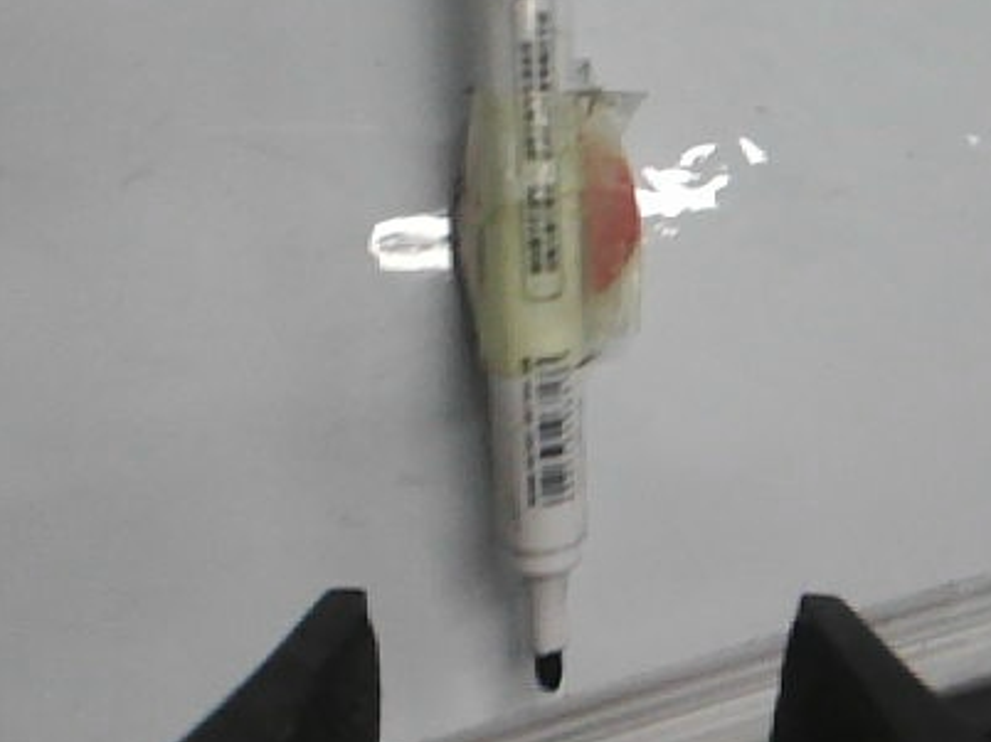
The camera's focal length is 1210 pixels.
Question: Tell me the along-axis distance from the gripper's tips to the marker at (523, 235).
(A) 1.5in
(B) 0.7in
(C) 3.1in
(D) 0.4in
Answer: C

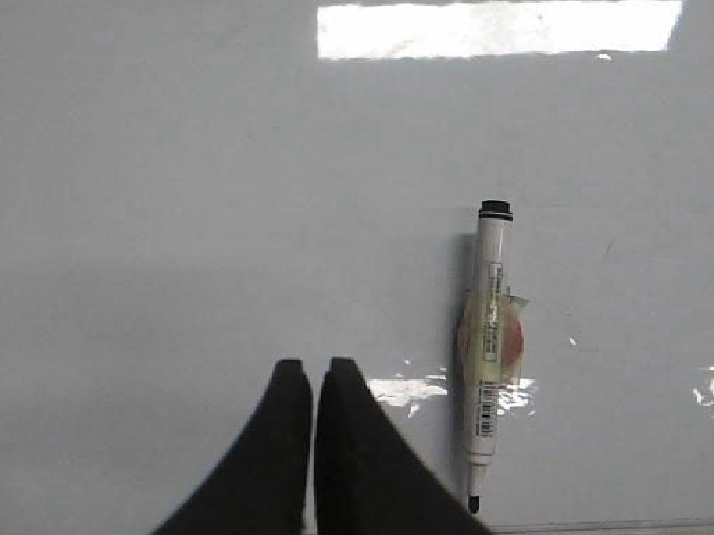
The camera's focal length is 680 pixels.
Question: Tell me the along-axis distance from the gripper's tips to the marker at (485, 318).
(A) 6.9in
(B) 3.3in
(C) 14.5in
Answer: A

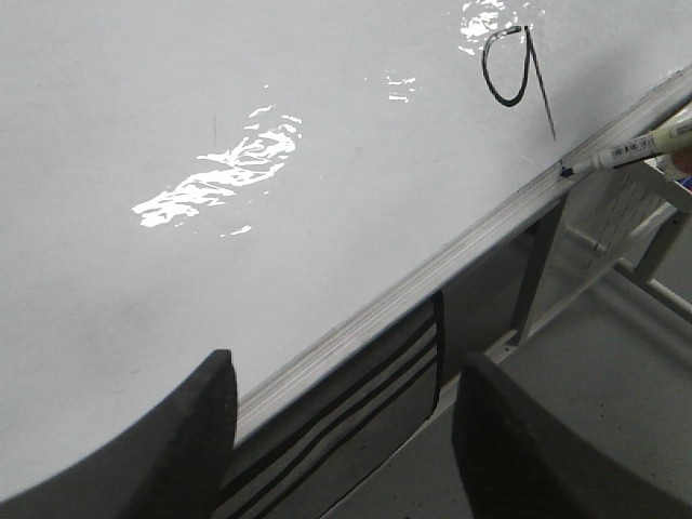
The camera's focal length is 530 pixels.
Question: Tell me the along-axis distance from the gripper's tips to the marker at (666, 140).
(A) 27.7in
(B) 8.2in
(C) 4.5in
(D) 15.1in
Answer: B

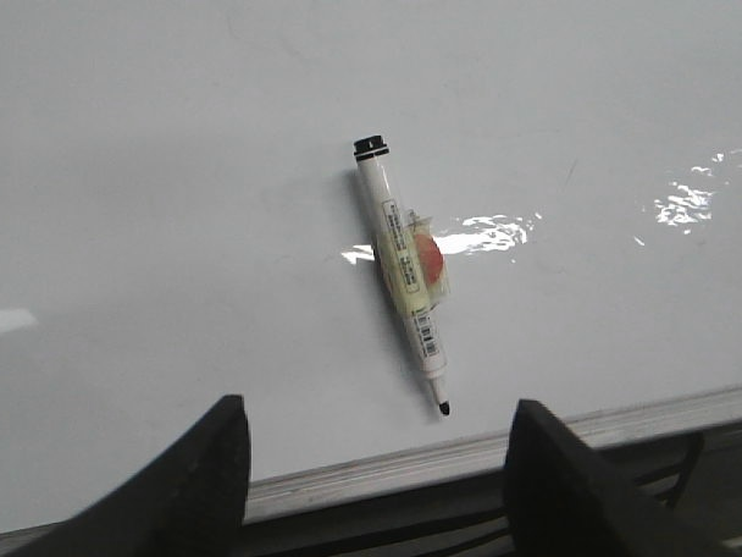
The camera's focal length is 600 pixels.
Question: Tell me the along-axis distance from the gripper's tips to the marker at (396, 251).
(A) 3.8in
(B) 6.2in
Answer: B

